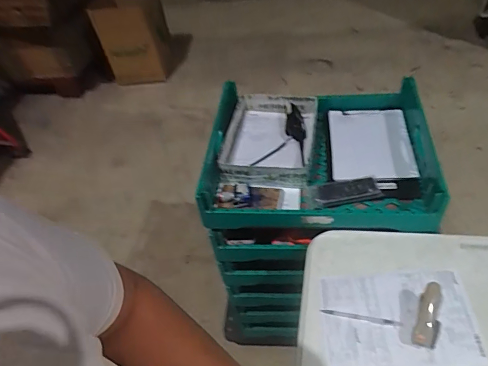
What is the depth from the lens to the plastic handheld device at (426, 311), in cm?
73.3
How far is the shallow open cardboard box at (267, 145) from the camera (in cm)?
107.6
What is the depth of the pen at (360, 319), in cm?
77.1
